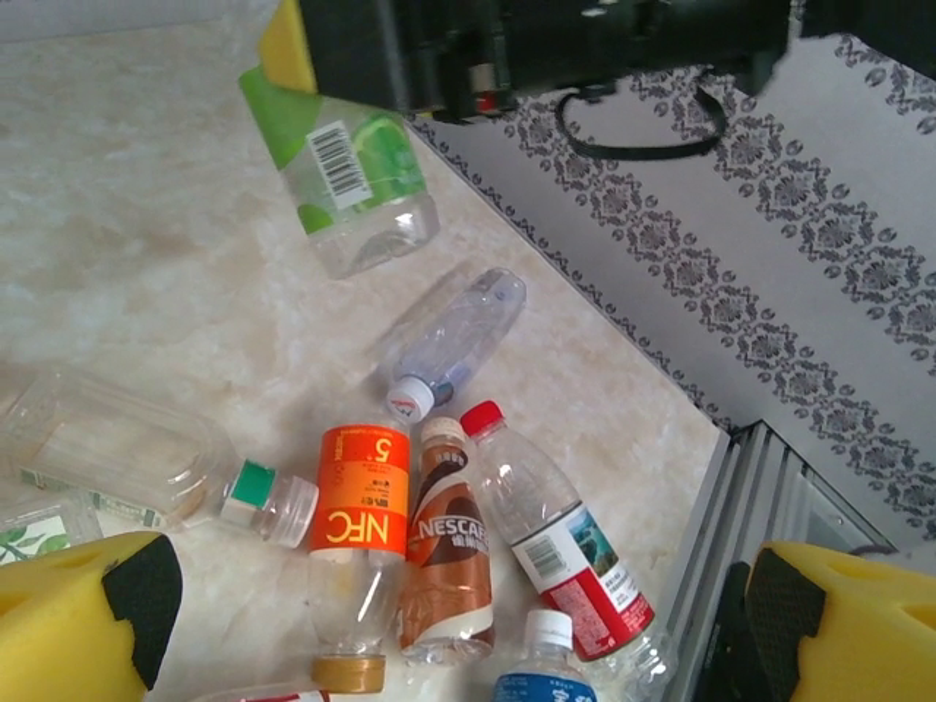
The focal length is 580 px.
Taking the blue-labelled bottle at 541,666 as the reference point, is the orange-labelled bottle at 360,512 to the right or to the left in the picture?
Left.
On screen, relative to the blue-labelled bottle at 541,666, is the orange-labelled bottle at 360,512 up or down?
Up.
Moving forward 8 cm, would the gripper's fingertips go farther than the blue-labelled bottle at 541,666? Write 1 for yes and 0 for no.
0
